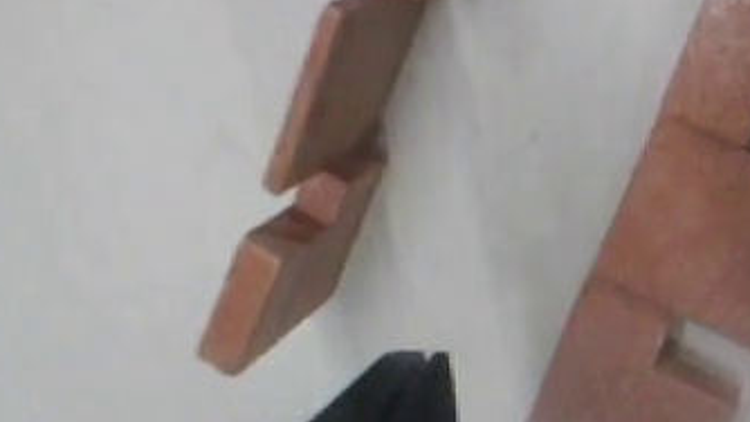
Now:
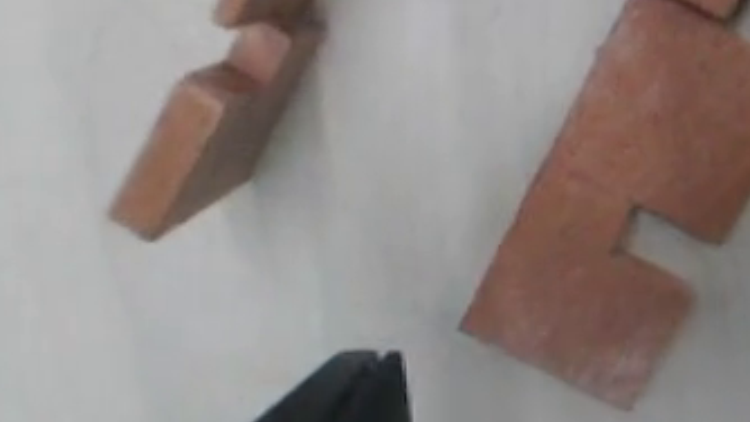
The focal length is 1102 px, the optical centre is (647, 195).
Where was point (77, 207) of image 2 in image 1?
[200, 317]
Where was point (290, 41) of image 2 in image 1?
[347, 186]
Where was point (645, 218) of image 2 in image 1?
[689, 327]
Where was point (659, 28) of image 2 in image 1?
[684, 154]
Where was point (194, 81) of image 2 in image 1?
[256, 238]
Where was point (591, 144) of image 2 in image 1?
[630, 261]
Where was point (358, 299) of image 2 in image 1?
hidden
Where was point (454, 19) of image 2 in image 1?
[499, 147]
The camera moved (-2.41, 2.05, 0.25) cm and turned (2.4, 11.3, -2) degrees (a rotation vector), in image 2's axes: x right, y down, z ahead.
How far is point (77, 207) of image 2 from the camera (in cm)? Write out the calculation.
Same point in image 1: (200, 317)
Lens distortion: small
Without the rotation = (200, 317) rotated by (-2.4, -11.3, 2) degrees = (-88, 359)
Parallax in x = -88 − 77 = -165 px
Pixels from centre = -88 − 647 = -735 px
Depth = (focal length × move right − pixels from centre × move ahead) ÷ parallax = (1102 × (-2.41) − (-735) × 0.25) ÷ (-165) = (-2655.82 − (-183.75)) ÷ (-165) = -2472.07 ÷ (-165) = 15.0 cm
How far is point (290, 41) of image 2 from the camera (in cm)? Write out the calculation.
Same point in image 1: (347, 186)
Lens distortion: small
Without the rotation = (347, 186) rotated by (-2.4, -11.3, 2) degrees = (96, 218)
Parallax in x = 96 − 290 = -194 px
Pixels from centre = 96 − 647 = -551 px
Depth = (focal length × move right − pixels from centre × move ahead) ÷ parallax = (1102 × (-2.41) − (-551) × 0.25) ÷ (-194) = (-2655.82 − (-137.75)) ÷ (-194) = -2518.07 ÷ (-194) = 13.0 cm
